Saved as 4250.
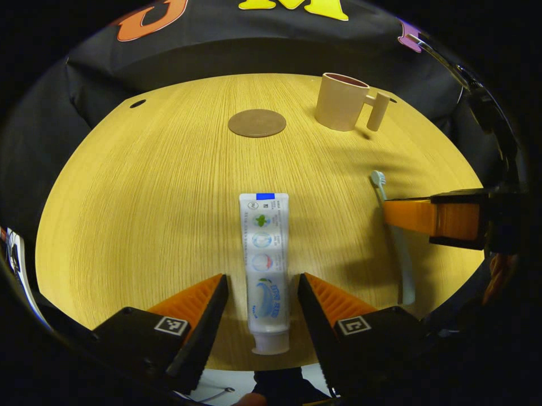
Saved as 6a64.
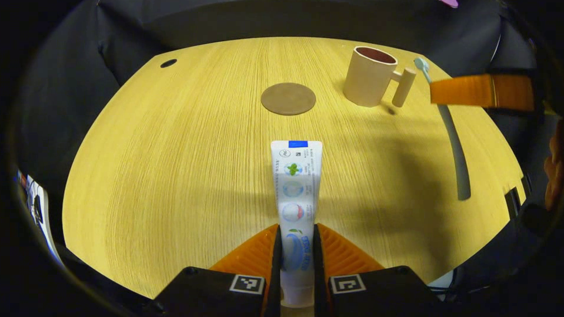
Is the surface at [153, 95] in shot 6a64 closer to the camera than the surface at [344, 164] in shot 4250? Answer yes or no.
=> No.
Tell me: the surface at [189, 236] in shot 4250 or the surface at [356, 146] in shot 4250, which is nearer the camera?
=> surface at [189, 236] in shot 4250
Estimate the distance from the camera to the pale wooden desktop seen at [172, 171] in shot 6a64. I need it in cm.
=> 21.9
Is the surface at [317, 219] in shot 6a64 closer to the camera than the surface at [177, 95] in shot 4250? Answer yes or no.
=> Yes.
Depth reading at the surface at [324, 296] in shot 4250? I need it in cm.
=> 10.3
